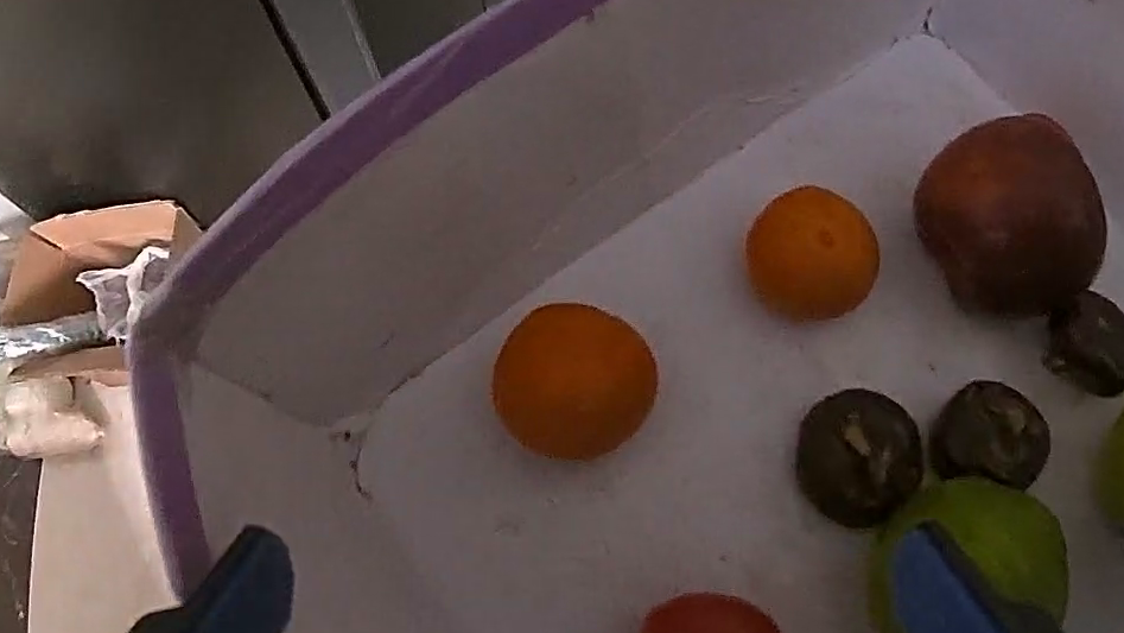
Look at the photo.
- Reading the image line by line, starting at the top like a page of text, which of the dark brown fruit at 1009,208 or the orange fruit at 573,379 comes earlier?
- the dark brown fruit
- If the photo is trimmed a little at a time from the bottom, which of the orange fruit at 573,379 or the dark brown fruit at 1009,208 gets cut off first?
- the orange fruit
- Drag the dark brown fruit at 1009,208 horizontally toward the nearest side edge of the frame. Which of its sides is at the back, left or right?
- left
- Starting at the dark brown fruit at 1009,208 in the picture, which direction, right or left, leads horizontally to the orange fruit at 573,379?
- left
